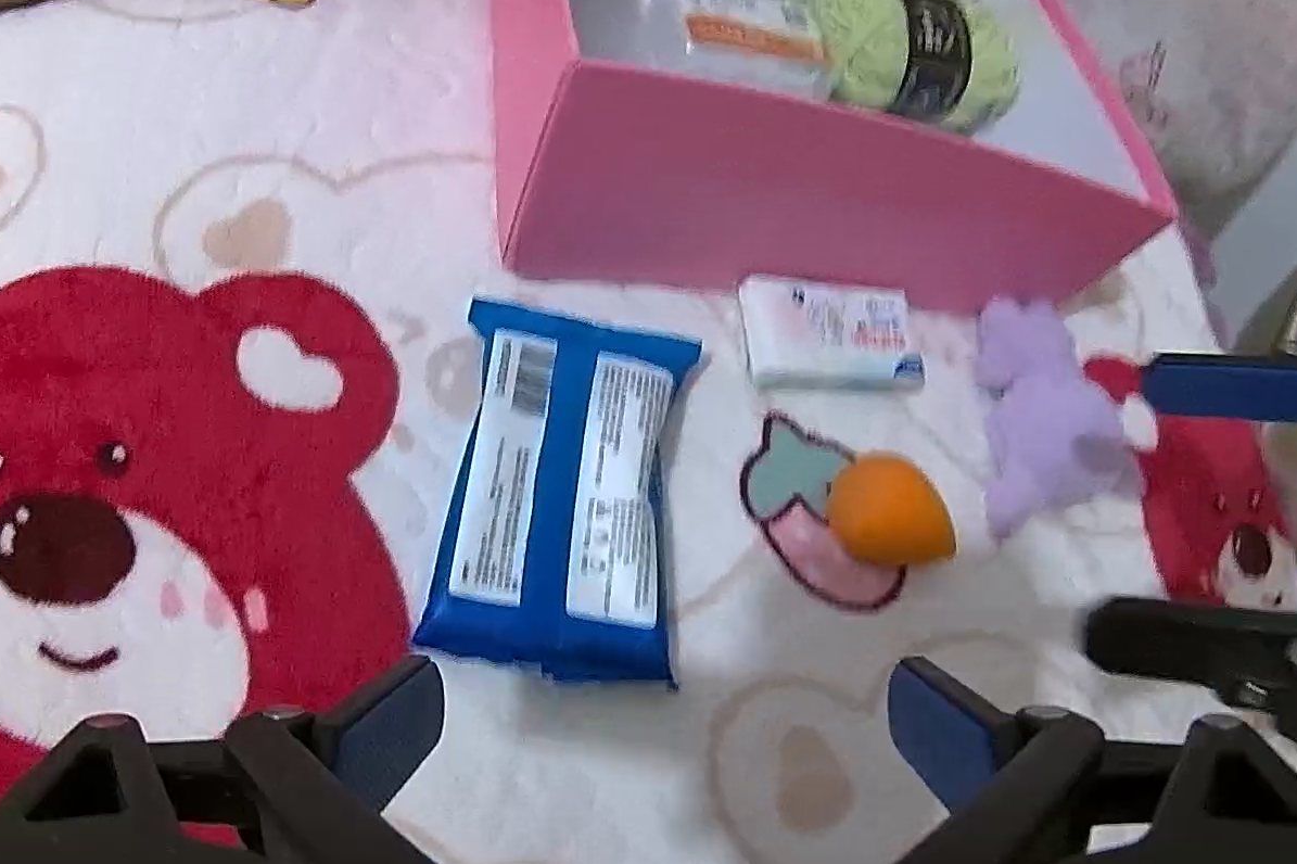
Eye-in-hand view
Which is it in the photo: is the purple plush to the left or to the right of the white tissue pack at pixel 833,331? Right.
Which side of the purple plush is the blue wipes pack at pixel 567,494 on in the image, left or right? Left.
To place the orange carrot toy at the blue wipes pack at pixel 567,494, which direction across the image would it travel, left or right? Left.
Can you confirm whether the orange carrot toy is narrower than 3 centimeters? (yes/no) No.
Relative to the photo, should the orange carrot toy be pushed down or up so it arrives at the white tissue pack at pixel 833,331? Up.
